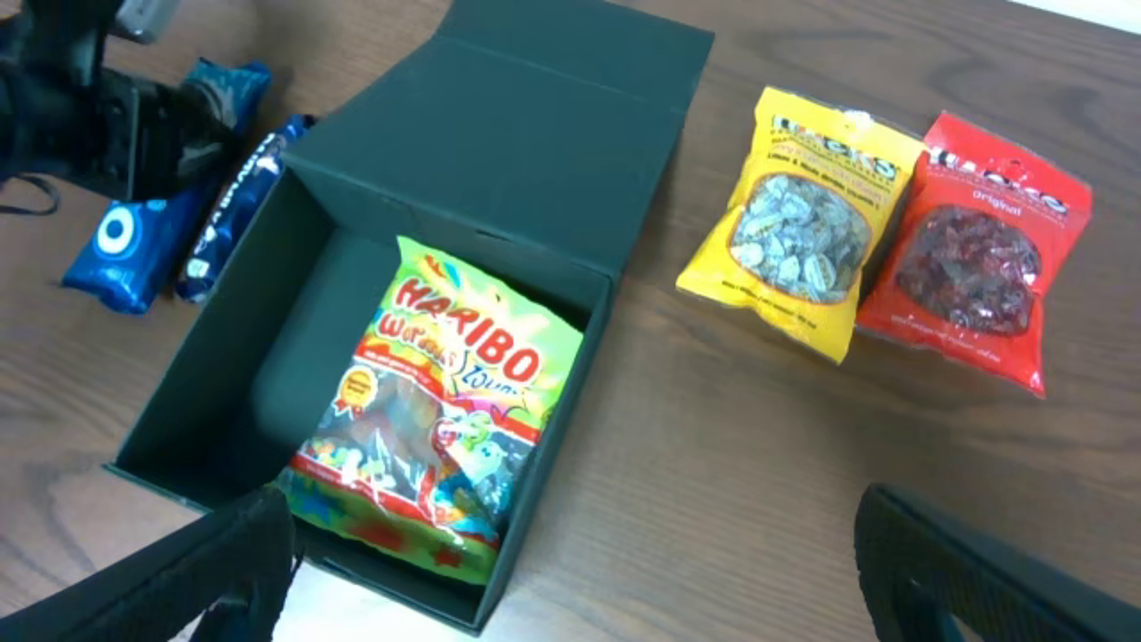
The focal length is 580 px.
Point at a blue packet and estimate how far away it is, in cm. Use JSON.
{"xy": [239, 193], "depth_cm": 37.6}
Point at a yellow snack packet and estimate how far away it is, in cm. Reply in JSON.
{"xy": [778, 261], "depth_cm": 35.6}
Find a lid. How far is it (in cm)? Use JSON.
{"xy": [512, 131], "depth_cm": 37.2}
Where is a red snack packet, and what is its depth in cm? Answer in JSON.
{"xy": [1001, 211], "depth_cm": 35.9}
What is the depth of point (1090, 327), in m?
0.371
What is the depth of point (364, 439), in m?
0.328
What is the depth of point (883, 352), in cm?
36.8
